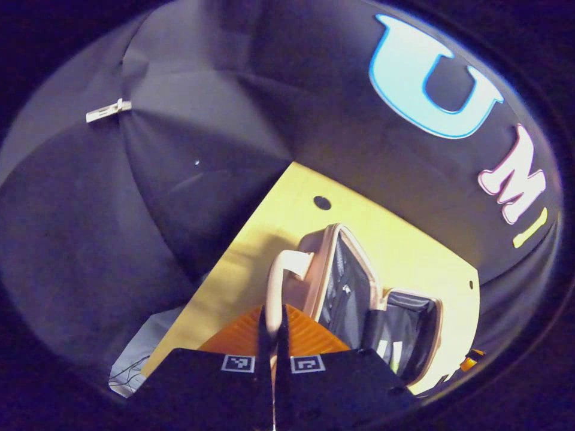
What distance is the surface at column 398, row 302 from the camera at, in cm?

32.3 centimeters

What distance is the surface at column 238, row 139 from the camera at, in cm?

45.3 centimeters

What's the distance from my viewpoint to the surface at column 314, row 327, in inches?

3.9 inches

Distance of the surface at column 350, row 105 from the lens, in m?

0.306 meters

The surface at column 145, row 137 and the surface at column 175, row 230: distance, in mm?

326 millimeters

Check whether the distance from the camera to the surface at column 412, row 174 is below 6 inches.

nope

